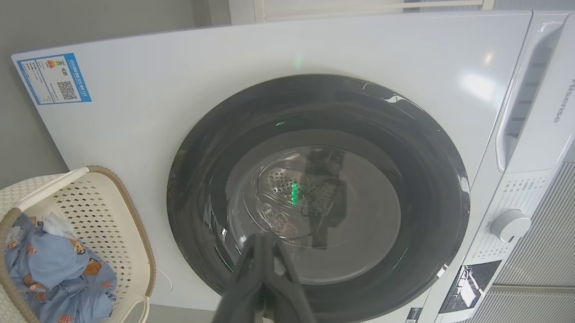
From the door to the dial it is 482 millimeters.
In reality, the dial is 50 millimeters wide.
